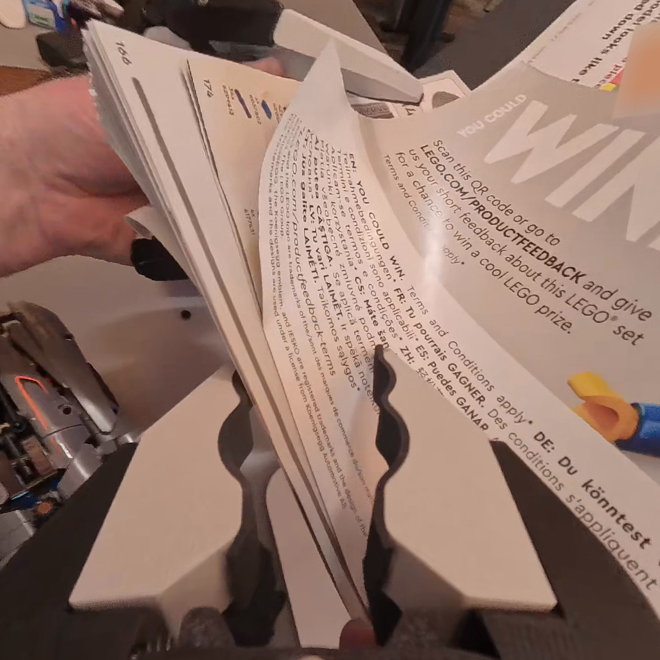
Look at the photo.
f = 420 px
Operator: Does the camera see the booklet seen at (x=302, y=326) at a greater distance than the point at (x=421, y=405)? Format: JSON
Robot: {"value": true}
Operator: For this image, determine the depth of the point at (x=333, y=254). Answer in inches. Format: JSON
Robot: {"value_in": 6.0}
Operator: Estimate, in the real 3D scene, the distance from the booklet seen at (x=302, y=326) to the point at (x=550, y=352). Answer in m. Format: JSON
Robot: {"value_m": 0.083}
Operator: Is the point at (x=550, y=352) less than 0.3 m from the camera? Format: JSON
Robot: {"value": true}
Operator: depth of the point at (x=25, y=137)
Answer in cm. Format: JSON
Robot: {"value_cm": 19.4}
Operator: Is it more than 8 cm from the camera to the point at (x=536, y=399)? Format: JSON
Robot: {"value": true}
